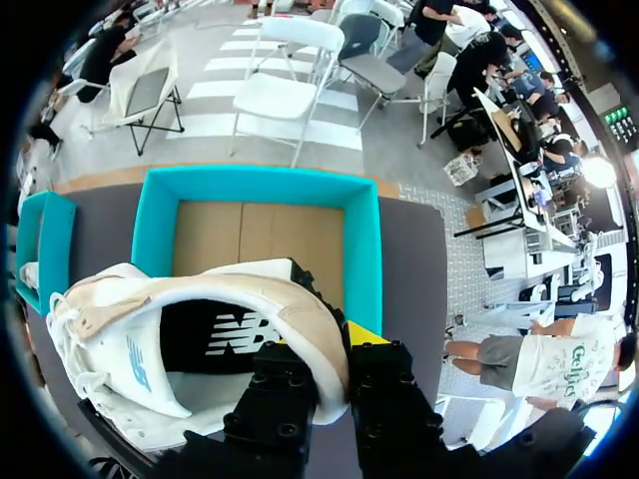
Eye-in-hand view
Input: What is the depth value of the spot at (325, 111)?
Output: ~1.41 m
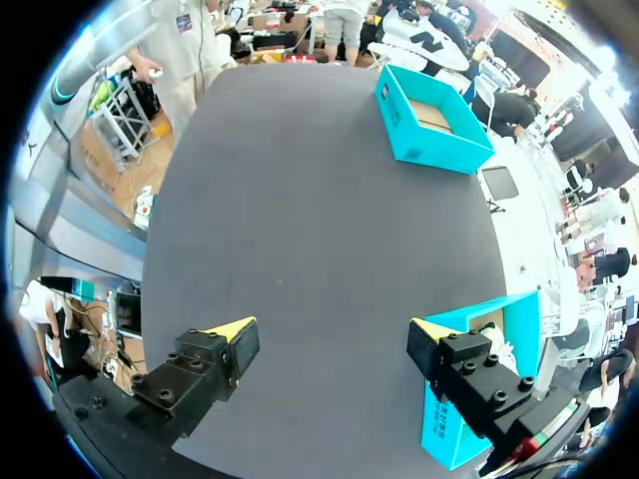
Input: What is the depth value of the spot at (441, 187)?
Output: ~0.53 m
